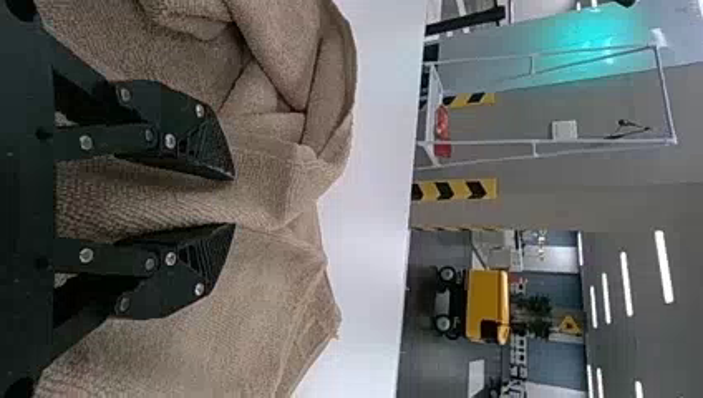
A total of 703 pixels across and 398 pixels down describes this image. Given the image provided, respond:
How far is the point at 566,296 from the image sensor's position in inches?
487.44

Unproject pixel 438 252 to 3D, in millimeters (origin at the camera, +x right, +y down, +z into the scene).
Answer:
(945, 642, 4173)

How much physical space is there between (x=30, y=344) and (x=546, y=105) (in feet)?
8.06

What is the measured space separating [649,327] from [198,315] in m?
7.82

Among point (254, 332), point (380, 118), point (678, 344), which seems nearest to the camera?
point (254, 332)

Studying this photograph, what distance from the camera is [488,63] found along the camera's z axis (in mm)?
2485

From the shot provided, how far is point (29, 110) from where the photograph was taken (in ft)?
0.33

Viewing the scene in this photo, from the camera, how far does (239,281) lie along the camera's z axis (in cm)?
23.8

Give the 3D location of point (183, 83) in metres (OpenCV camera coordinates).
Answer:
(-0.100, -0.066, 0.206)

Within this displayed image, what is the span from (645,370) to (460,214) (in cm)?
627.4

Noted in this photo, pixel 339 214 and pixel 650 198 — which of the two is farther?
pixel 650 198

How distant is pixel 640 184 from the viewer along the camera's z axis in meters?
1.78

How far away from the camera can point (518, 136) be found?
2144 millimetres

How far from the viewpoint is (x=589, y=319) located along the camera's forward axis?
36.830ft

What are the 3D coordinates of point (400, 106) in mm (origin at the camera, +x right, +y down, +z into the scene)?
(67, -139, 554)

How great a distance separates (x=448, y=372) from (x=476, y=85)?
352.9 centimetres

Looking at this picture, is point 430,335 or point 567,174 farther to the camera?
point 430,335

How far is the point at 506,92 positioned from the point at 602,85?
0.52 m

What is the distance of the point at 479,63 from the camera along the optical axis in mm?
2513

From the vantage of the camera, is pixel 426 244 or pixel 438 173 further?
pixel 426 244

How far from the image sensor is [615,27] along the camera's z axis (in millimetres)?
2204

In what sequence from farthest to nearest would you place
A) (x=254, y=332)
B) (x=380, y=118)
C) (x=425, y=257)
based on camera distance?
(x=425, y=257)
(x=380, y=118)
(x=254, y=332)

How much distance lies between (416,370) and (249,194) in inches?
139.24
